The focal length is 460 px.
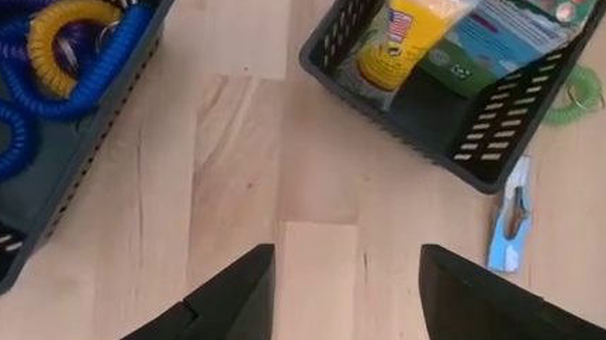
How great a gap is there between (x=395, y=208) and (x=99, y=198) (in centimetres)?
16.3

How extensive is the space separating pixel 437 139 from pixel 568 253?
108 mm

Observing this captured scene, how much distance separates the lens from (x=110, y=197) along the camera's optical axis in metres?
0.24

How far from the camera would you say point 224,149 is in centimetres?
25.3

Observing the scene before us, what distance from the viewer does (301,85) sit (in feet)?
0.85

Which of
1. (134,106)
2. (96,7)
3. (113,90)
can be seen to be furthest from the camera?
(134,106)

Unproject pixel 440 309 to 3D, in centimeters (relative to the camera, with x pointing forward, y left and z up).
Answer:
(9.2, -2.8, -2.9)

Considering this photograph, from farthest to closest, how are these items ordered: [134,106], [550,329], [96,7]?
1. [134,106]
2. [96,7]
3. [550,329]

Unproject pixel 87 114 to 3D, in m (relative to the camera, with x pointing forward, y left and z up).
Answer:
(0.229, 0.107, 0.027)

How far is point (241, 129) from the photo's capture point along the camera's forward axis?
0.837ft

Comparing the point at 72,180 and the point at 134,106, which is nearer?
the point at 72,180

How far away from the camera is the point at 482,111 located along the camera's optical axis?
25.9 centimetres

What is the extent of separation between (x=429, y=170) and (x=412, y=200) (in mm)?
20

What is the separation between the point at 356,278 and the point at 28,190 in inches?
7.13

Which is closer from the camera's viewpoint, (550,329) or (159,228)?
(550,329)

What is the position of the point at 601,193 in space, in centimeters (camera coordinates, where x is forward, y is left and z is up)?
(27.5, -18.4, -1.4)

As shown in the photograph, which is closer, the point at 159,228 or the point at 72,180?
the point at 72,180

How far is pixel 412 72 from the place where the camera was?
264 millimetres

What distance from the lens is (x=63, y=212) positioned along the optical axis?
23.9cm

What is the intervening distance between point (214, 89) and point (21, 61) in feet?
0.31

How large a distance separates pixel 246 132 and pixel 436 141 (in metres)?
0.11

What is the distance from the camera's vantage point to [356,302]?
25.3cm

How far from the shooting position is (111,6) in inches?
9.25
